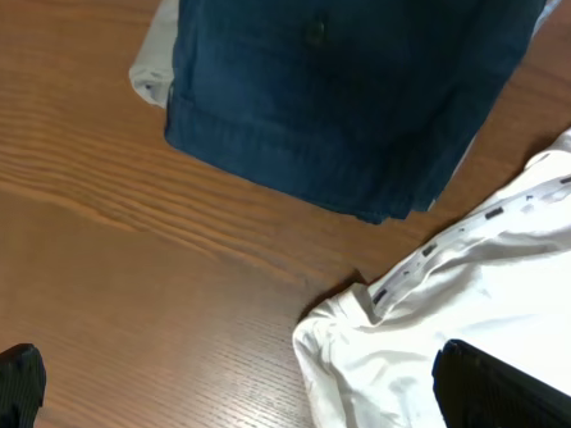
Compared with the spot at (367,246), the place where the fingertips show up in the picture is lower.
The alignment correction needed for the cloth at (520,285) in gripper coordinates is 212 millimetres right and 110 millimetres down.
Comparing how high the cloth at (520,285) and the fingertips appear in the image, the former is higher.
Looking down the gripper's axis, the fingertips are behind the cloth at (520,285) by 186 millimetres.
